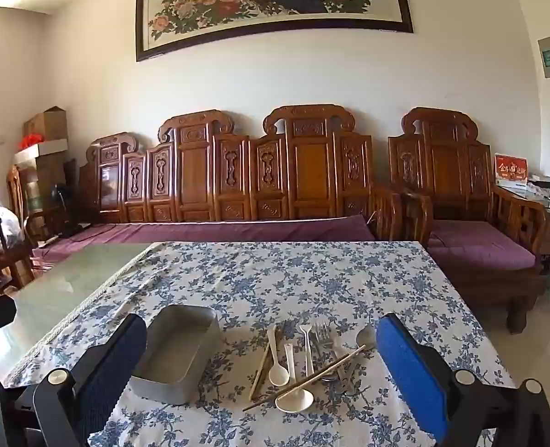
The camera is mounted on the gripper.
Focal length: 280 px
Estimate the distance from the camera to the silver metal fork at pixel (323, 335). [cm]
about 51 cm

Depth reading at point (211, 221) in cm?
about 165 cm

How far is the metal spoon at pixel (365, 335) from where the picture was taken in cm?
about 48 cm

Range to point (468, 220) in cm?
about 139 cm

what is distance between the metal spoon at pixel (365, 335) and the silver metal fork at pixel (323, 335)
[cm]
about 8 cm

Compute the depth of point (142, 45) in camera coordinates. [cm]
about 153 cm

